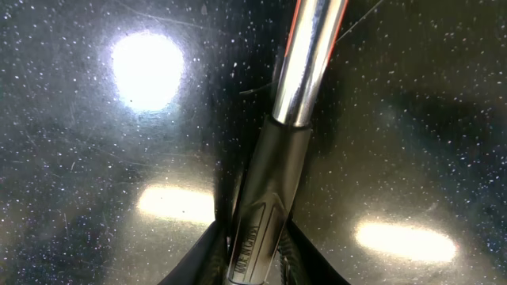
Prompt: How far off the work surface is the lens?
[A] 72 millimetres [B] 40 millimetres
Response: A

